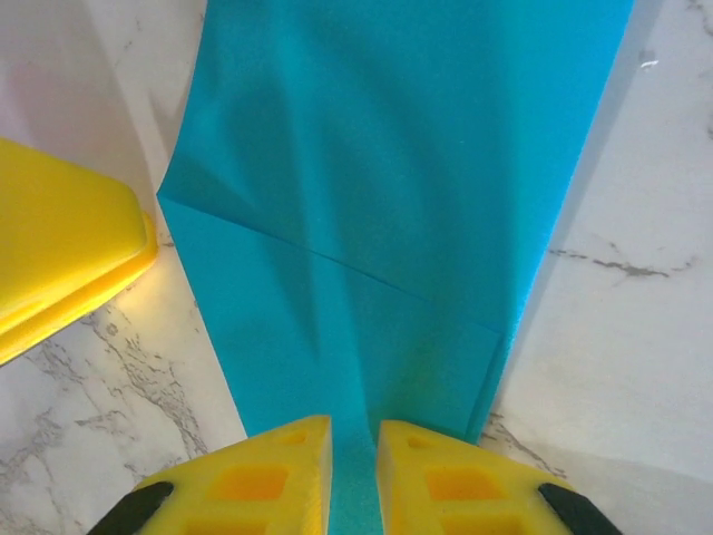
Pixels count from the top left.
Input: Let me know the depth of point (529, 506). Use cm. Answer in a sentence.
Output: The distance from the camera to point (529, 506) is 5.9 centimeters.
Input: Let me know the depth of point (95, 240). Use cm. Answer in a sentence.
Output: The distance from the camera to point (95, 240) is 8.6 centimeters.
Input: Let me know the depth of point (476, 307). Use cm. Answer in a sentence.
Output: The distance from the camera to point (476, 307) is 8.2 centimeters.
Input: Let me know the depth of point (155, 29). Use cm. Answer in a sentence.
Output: The distance from the camera to point (155, 29) is 12.3 centimeters.
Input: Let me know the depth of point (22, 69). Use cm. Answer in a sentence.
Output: The distance from the camera to point (22, 69) is 15.8 centimeters.
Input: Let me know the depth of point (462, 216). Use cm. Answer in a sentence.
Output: The distance from the camera to point (462, 216) is 8.2 centimeters.
